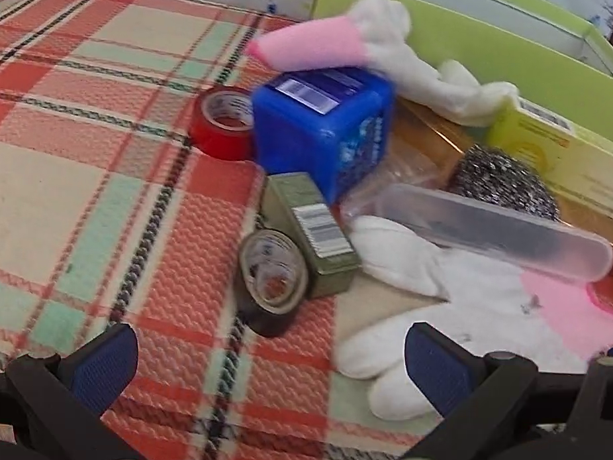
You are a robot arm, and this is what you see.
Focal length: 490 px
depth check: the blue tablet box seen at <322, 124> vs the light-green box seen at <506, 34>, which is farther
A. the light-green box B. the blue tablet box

A

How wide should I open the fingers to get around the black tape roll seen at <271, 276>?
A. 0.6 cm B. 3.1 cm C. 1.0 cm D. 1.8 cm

B

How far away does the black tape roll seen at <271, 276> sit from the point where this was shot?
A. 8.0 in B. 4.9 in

A

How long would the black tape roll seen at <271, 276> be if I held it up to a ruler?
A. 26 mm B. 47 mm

B

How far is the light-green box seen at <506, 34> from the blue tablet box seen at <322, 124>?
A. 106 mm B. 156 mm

B

